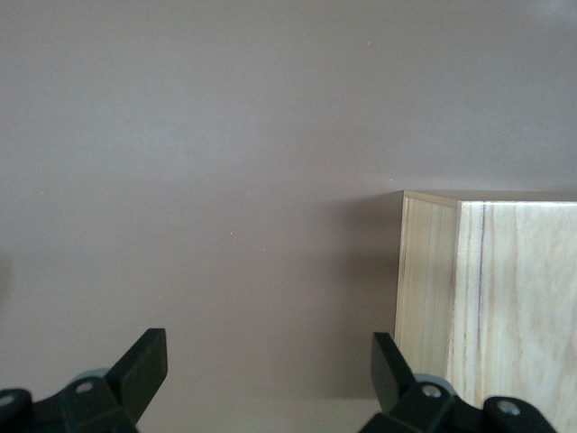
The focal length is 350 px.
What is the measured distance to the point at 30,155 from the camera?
0.608 metres

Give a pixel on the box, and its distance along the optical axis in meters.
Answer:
[491, 307], 0.436 meters

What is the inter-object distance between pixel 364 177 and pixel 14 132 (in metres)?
0.617

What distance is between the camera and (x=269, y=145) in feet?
2.009

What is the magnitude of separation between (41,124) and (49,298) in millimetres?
313

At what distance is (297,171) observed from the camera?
619 mm

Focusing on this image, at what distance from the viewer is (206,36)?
0.587 meters

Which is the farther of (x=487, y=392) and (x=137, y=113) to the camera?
(x=137, y=113)

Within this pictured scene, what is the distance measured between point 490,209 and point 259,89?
40.6 cm

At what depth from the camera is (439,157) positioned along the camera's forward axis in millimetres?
619

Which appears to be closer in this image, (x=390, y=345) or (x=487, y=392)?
(x=390, y=345)

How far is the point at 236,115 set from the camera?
60.5 centimetres

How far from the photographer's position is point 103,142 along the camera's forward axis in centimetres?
60.8

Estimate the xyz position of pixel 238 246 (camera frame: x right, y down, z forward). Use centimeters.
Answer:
(-9.6, 4.8, 63.5)

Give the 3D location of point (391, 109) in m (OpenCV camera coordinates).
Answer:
(0.175, -0.193, 0.607)

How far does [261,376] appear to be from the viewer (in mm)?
669

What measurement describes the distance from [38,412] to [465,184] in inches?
26.11

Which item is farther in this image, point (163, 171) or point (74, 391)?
point (163, 171)
